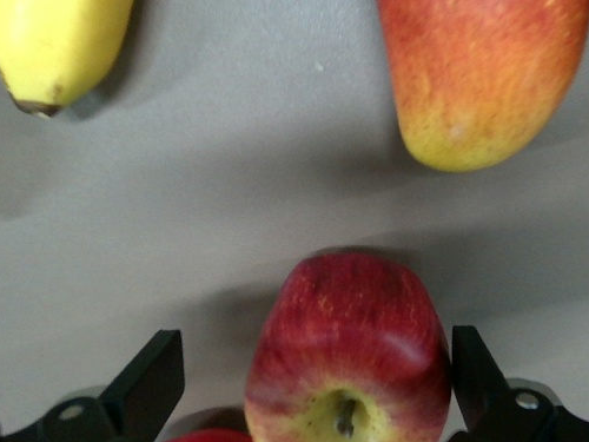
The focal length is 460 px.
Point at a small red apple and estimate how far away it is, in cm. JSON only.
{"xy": [351, 363], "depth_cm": 12.6}
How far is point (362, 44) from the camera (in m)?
0.170
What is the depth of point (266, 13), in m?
0.169
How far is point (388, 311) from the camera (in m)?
0.134
